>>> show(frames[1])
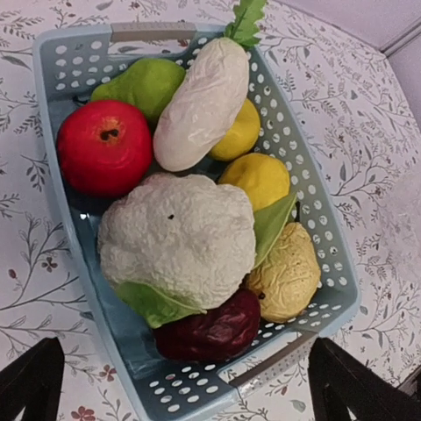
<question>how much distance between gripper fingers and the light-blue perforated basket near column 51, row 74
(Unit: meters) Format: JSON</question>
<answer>{"value_m": 0.236}</answer>
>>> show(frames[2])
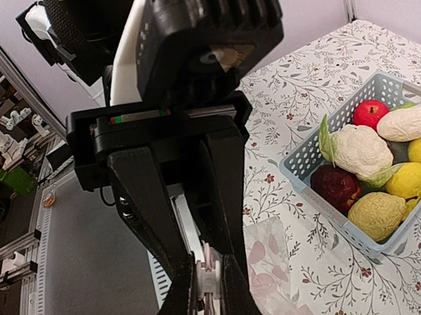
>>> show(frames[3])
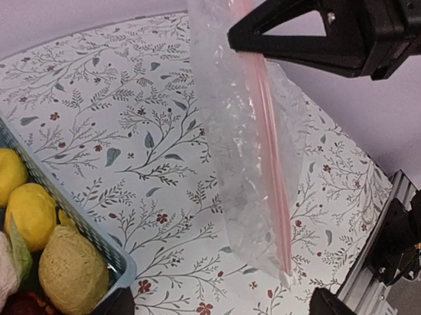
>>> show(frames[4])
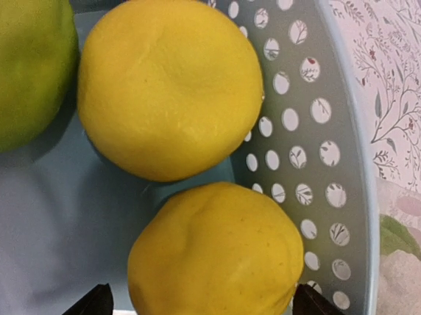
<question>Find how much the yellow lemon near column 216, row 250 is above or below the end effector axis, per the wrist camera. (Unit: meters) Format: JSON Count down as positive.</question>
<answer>{"down_m": -0.033}</answer>
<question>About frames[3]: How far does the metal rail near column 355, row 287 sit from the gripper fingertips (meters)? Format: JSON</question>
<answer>{"value_m": 0.347}</answer>
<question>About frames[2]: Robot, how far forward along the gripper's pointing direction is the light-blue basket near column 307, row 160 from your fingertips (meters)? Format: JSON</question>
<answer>{"value_m": 0.294}</answer>
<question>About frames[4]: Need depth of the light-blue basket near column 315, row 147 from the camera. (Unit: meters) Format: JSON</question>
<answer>{"value_m": 0.083}</answer>
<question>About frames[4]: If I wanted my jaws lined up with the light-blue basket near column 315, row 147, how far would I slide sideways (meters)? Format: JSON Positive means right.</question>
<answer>{"right_m": 0.040}</answer>
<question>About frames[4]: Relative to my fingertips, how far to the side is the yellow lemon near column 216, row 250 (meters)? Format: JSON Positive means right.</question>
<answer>{"right_m": 0.004}</answer>
